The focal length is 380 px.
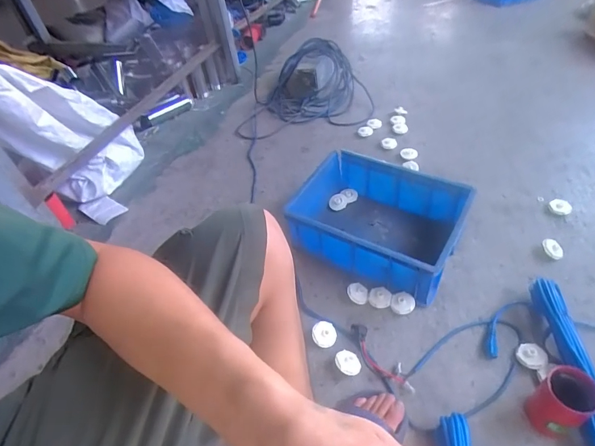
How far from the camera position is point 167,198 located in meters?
1.292

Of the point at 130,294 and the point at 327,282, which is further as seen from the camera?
the point at 327,282

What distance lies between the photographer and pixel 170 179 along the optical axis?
1395 millimetres

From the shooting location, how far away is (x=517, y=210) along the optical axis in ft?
3.458

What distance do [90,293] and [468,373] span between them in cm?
71.6

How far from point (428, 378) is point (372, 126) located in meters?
0.944

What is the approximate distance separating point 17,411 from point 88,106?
1.077m

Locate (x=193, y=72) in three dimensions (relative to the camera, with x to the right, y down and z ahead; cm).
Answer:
(-43.9, -64.2, 163.9)

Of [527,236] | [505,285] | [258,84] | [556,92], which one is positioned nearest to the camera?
[505,285]

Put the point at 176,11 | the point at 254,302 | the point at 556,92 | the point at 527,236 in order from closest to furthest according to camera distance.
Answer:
the point at 254,302 → the point at 527,236 → the point at 556,92 → the point at 176,11

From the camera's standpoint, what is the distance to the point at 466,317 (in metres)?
0.841

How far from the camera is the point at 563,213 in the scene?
3.366ft

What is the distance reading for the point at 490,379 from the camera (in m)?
0.742

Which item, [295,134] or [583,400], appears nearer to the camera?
[583,400]

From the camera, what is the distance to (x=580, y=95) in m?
1.388

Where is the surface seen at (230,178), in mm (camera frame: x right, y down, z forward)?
(-232, -156, 1344)

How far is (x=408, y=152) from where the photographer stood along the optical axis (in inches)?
50.31

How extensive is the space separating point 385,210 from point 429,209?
0.123 meters

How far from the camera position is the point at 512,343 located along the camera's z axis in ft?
2.570

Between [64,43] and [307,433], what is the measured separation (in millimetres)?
2593

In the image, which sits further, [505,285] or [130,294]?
[505,285]

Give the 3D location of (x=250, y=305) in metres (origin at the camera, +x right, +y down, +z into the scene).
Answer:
(-0.051, 0.090, 0.417)

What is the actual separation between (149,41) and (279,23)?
35.75 inches
